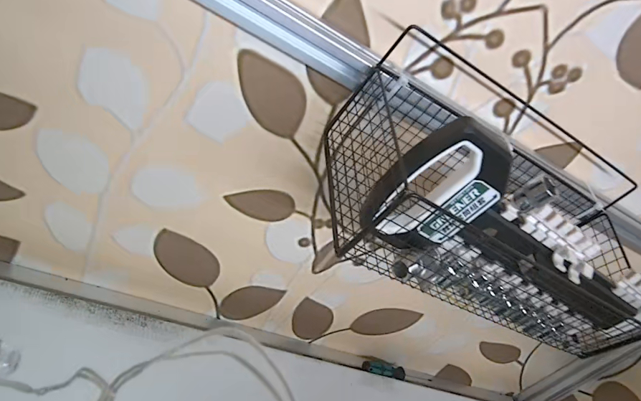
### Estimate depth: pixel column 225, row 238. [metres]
0.600

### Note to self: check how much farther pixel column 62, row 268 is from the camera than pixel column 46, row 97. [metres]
0.145

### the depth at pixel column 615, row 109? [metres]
0.535

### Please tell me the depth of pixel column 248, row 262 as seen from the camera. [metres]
0.634

